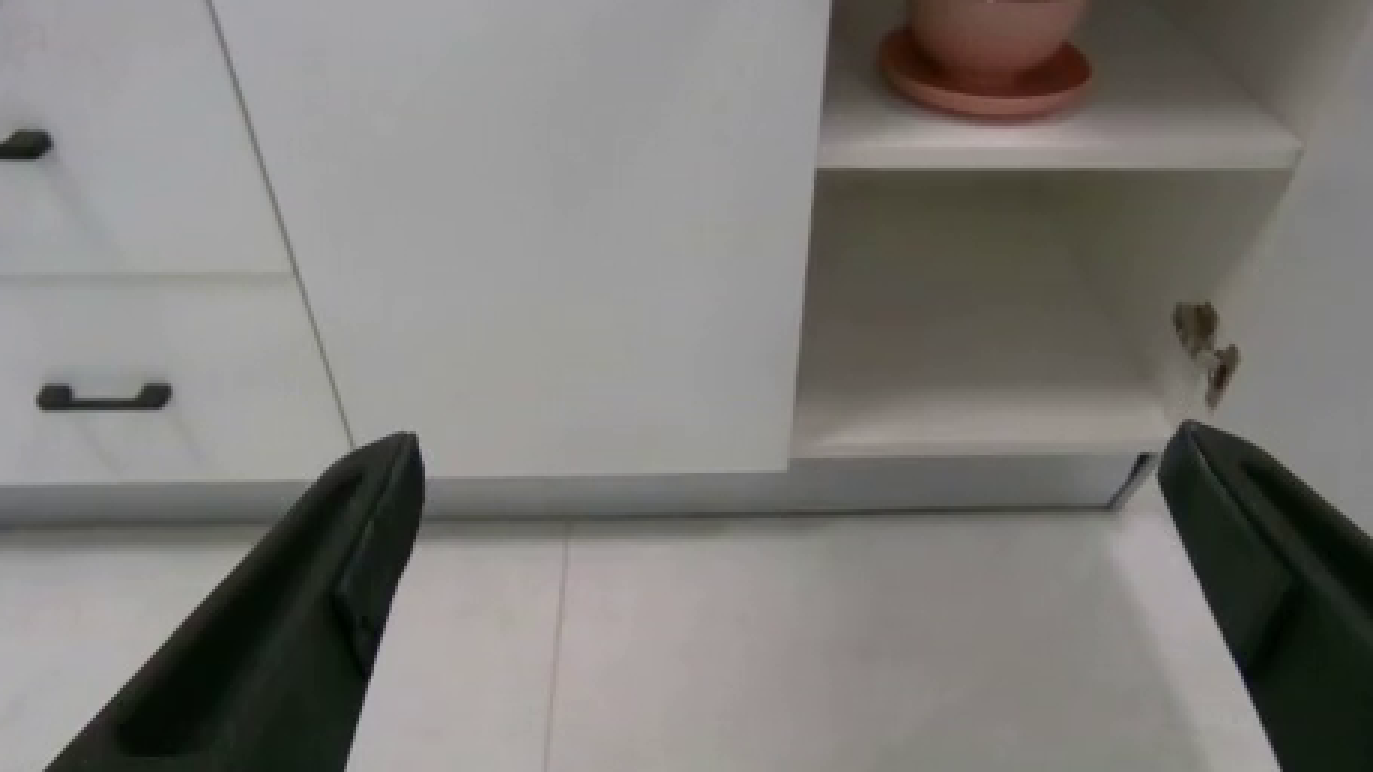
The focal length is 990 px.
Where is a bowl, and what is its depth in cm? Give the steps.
Location: (994, 16)
Edges: (913, 28), (1075, 28)
Size in pixels = 1075 − 913 = 162 px
True size ≈ 12.3 cm
Depth = focal length × true size ÷ size in pixels = 990 × 12.3 ÷ 162 = 75.2 cm
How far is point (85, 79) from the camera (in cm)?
64.2
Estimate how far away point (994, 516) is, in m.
1.01
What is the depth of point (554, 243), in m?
0.74
